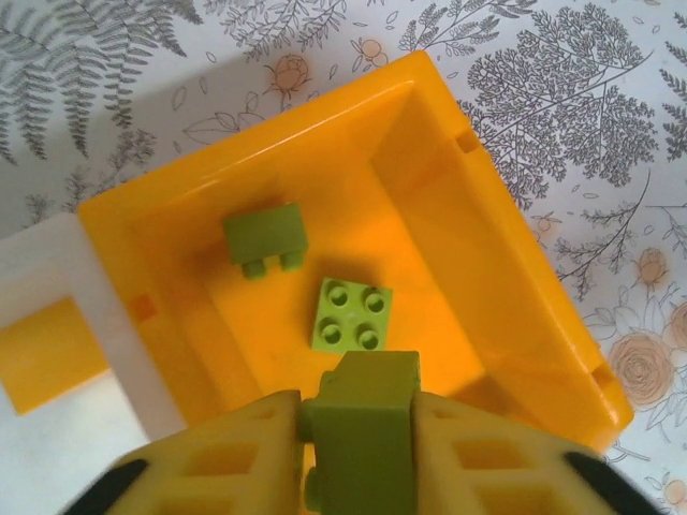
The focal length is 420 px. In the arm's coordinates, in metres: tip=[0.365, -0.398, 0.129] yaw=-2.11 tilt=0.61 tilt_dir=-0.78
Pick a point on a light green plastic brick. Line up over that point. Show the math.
Light green plastic brick: pixel (370, 392)
Where the gripper would land: (355, 411)
Gap right in the picture ~ 0.001 m
Gap up in the picture ~ 0.005 m
Picture right, in the arm's axes = (cos(yaw), sin(yaw)) = (cos(-2.11), sin(-2.11)) = (-0.513, -0.858)
Picture up, in the arm's axes = (-sin(yaw), cos(yaw)) = (0.858, -0.513)
Move = gap right * picture right + gap up * picture up = 0.001 * (-0.513, -0.858) + 0.005 * (0.858, -0.513) = (0.004, -0.003) m
New position = tip + move = (0.365, -0.398) + (0.004, -0.003) = (0.369, -0.401) m
Length of the move = sqrt(0.004**2 + (-0.003)**2) = 0.005 m
Lined up before moving (within 0.02 m)? 0.005 < 0.02, so yes
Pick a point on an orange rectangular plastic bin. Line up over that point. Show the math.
Orange rectangular plastic bin: pixel (526, 322)
Where the gripper would land: (355, 411)
Gap right in the picture ~ 0.071 m
Gap up in the picture ~ 0.018 m
Picture right, in the arm's axes = (cos(yaw), sin(yaw)) = (cos(-2.11), sin(-2.11)) = (-0.513, -0.858)
Picture up, in the arm's axes = (-sin(yaw), cos(yaw)) = (0.858, -0.513)
Move = gap right * picture right + gap up * picture up = 0.071 * (-0.513, -0.858) + 0.018 * (0.858, -0.513) = (-0.021, -0.070) m
New position = tip + move = (0.365, -0.398) + (-0.021, -0.070) = (0.344, -0.468) m
Length of the move = sqrt((-0.021)**2 + (-0.070)**2) = 0.073 m
Lined up before moving (within 0.02 m)? 0.073 >= 0.02, so no
